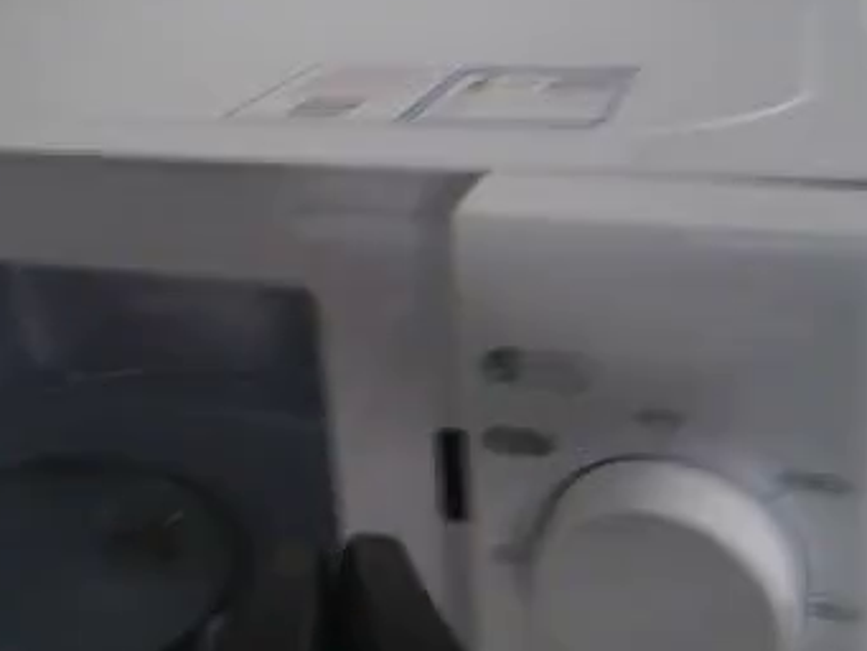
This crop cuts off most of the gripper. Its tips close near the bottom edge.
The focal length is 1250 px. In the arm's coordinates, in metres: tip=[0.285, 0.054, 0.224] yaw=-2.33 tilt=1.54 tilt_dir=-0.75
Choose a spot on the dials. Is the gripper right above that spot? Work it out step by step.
Dials: pixel (664, 578)
Where the gripper would land: (335, 624)
Offset right in the image ≈ 0.054 m
Offset up in the image ≈ 0.087 m
Image right, in the arm's axes = (cos(yaw), sin(yaw)) = (cos(-2.33), sin(-2.33)) = (-0.688, -0.725)
Image up, in the arm's axes = (-sin(yaw), cos(yaw)) = (0.725, -0.688)
Move = offset right × image right + offset up × image up = 0.054 × (-0.688, -0.725) + 0.087 × (0.725, -0.688) = (0.026, -0.099) m
Target = tip + move = (0.285, 0.054) + (0.026, -0.099) = (0.311, -0.045) m
Distance to move = √(0.026² + (-0.099)²) = 0.102 m
Lined up (within 0.02 m)? 0.102 ≥ 0.02, so no
